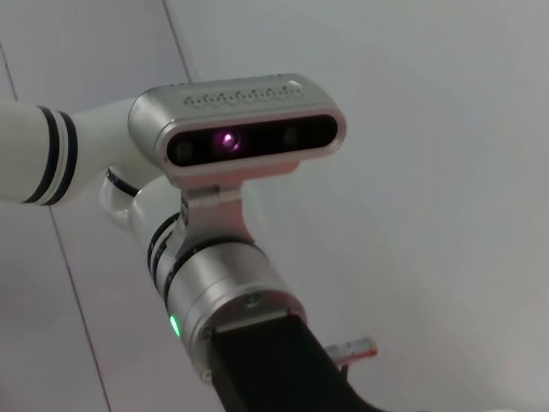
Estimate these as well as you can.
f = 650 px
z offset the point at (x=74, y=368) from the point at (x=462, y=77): 51.5 centimetres
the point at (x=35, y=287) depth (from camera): 116.8 centimetres
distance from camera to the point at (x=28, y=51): 124.5 centimetres
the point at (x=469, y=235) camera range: 70.4 centimetres
